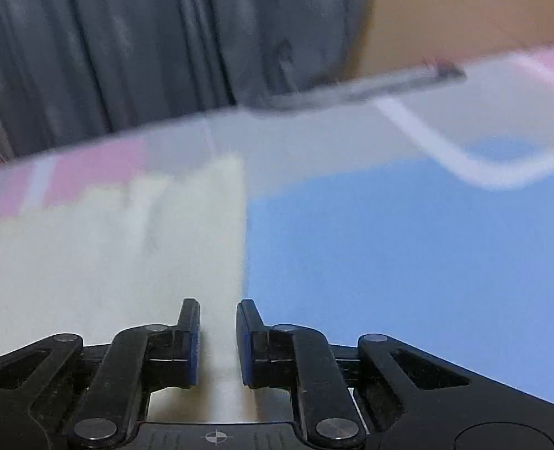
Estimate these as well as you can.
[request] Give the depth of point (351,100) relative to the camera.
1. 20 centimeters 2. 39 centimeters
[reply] 2
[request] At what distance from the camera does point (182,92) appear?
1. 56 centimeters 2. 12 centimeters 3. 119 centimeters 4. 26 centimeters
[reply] 3
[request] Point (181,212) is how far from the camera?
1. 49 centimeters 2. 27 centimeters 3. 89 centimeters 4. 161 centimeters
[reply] 2
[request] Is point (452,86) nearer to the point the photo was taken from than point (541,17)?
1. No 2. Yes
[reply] 2
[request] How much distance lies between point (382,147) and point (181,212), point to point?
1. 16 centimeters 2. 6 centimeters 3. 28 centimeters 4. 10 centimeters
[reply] 1
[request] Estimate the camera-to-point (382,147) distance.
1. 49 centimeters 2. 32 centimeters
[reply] 2
